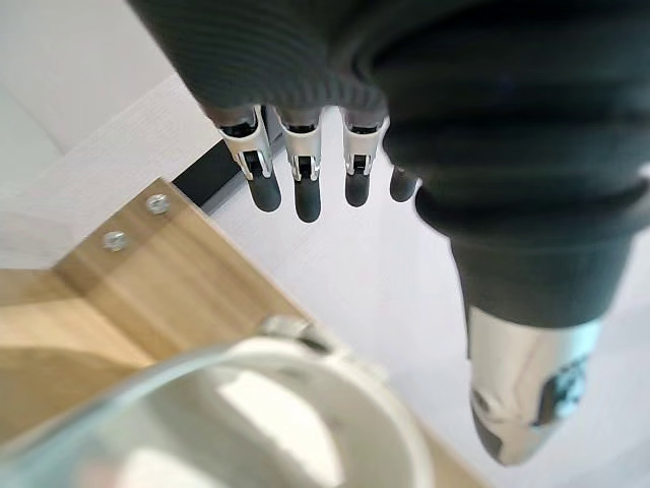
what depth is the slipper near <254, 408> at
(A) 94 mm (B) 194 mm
(A)

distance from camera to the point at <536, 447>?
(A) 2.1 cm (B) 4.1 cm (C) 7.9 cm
(C)

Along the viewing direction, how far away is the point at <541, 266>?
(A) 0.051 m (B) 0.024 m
(A)

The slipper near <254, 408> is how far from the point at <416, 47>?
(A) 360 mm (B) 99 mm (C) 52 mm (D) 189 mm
(B)

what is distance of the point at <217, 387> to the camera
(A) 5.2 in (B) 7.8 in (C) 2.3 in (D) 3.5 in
(D)

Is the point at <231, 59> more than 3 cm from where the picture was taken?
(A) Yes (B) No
(A)

